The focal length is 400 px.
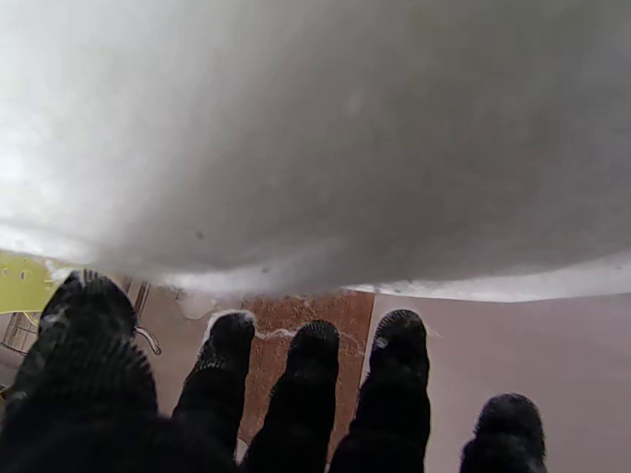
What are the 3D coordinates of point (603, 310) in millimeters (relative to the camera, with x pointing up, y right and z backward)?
(-71, 273, -411)

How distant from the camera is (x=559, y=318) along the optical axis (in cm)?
41.6

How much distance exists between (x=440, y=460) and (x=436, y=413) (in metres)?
0.043

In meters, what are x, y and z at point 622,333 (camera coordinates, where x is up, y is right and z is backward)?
(-0.092, 0.284, -0.403)

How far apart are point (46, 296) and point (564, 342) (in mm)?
480

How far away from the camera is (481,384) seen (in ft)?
1.348

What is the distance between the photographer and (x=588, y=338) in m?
0.407

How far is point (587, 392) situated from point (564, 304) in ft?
0.270

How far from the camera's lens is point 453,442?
400 millimetres

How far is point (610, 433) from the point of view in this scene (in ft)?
1.251

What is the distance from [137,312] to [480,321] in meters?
0.432

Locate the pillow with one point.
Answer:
(279,126)

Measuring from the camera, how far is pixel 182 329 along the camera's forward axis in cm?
51.1

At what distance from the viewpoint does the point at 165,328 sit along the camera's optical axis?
51.7 centimetres

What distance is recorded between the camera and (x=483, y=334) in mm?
425
